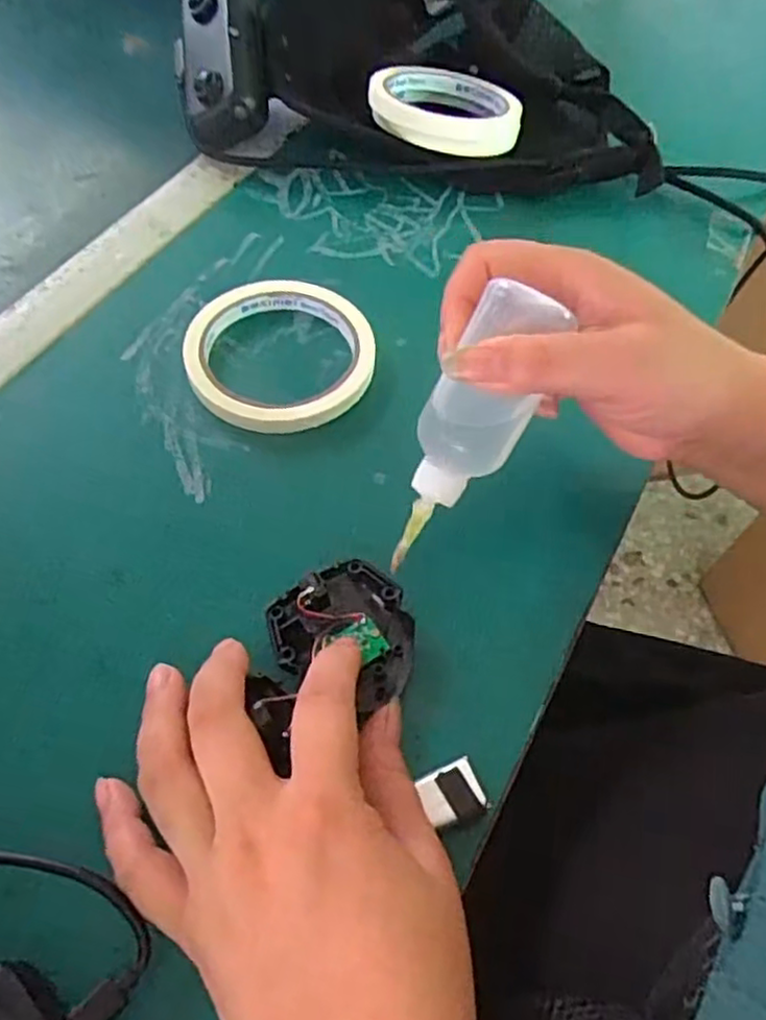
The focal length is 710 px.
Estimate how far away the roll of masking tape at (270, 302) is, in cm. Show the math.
Edges: (182, 357), (376, 357)
Actual size ≈ 9.9 cm
Size in pixels = 376 - 182 = 194 px
Distance from the camera = focal length × actual size / size in pixels = 710 × 9.9 / 194 = 36.2 cm
